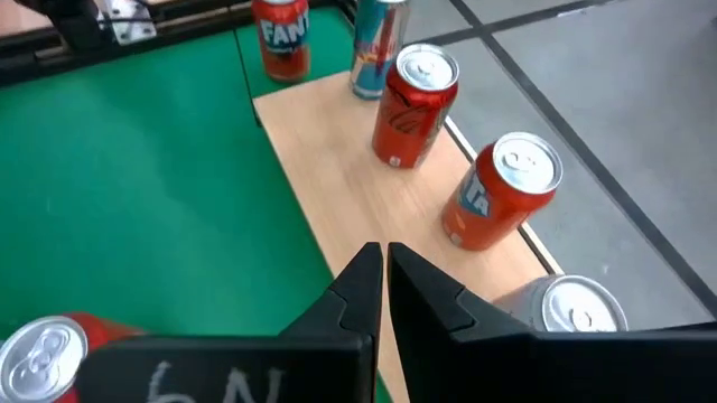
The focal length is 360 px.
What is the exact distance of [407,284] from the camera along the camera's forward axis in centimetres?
8.3

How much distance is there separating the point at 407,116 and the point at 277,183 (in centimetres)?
18.5

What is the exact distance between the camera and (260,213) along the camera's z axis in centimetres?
41.7

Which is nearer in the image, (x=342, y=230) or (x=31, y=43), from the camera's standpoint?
(x=342, y=230)

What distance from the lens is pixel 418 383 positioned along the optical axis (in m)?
0.078

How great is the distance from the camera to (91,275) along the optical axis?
0.371m

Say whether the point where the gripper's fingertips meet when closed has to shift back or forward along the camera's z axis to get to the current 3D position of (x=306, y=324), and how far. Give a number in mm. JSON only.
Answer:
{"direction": "back", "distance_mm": 48}

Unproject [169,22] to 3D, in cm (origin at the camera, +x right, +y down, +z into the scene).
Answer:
(-26.8, -25.6, 52.1)

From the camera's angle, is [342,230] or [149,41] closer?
[342,230]

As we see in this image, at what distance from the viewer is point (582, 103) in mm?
1673

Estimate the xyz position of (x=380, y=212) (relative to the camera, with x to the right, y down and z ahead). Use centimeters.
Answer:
(2.6, 1.3, 38.1)

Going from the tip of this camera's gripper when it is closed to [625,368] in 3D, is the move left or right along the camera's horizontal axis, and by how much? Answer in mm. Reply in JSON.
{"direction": "right", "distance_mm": 16}

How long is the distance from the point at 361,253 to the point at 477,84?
175.8 cm

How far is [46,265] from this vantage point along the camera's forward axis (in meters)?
0.372

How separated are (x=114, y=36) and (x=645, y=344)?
2.060 feet

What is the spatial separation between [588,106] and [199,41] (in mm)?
1738

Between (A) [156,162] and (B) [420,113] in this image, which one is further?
(A) [156,162]

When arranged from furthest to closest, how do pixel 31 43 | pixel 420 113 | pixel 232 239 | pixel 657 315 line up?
pixel 657 315, pixel 31 43, pixel 232 239, pixel 420 113

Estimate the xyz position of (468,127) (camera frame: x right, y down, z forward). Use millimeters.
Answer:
(482, -311, 1552)

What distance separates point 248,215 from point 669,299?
1538mm

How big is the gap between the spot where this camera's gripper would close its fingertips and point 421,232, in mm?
272

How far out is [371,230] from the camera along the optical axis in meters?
0.372

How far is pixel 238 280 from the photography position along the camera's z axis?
1.252 ft

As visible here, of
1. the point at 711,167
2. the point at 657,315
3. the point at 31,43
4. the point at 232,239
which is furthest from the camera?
the point at 711,167

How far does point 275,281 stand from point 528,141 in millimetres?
275

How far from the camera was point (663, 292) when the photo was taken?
4.211 ft

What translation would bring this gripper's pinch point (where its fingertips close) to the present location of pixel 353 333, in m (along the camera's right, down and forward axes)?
(-0.011, 0.003, -0.050)
